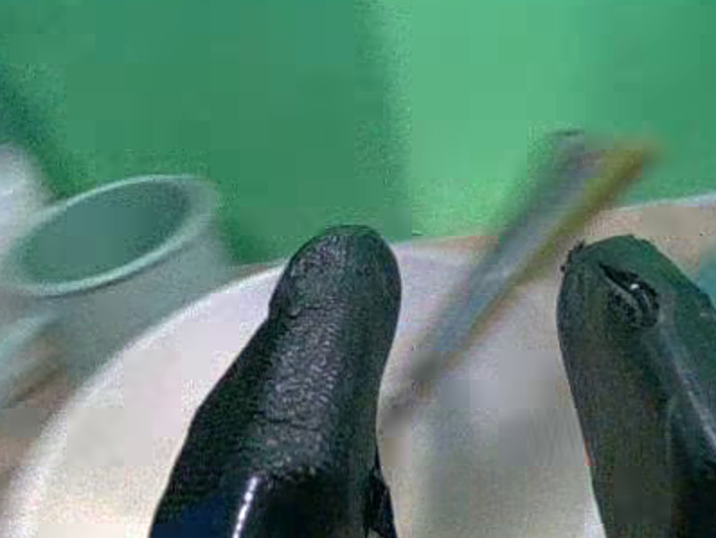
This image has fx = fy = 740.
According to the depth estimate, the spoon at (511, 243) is 0.230 m from the camera.
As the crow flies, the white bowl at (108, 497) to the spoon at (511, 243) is 0.140 m.
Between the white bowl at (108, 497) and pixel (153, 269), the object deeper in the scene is pixel (153, 269).
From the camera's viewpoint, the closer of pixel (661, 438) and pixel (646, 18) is pixel (661, 438).
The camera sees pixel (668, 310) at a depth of 0.073 m.
